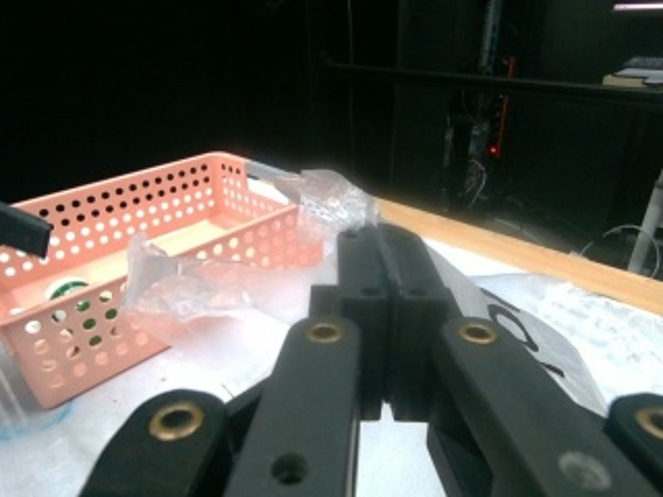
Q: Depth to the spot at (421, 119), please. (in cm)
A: 158.9 cm, roughly.
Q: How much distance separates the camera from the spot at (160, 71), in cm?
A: Estimated at 125.4 cm.
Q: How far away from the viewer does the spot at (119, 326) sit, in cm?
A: Somewhere near 32.2 cm.
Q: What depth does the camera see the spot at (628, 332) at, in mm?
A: 341 mm.
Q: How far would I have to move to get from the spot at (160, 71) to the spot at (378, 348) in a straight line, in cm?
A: Around 136.6 cm.
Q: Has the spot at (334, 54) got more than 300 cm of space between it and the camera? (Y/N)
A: N.
